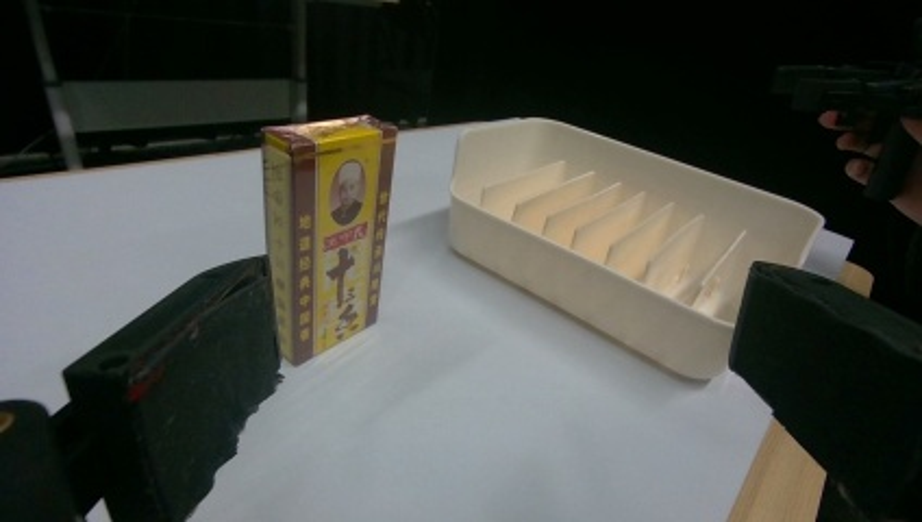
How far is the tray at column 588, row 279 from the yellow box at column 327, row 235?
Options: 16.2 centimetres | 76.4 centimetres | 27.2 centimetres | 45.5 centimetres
16.2 centimetres

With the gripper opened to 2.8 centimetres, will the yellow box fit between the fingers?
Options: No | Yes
No

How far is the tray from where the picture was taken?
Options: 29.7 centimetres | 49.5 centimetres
29.7 centimetres

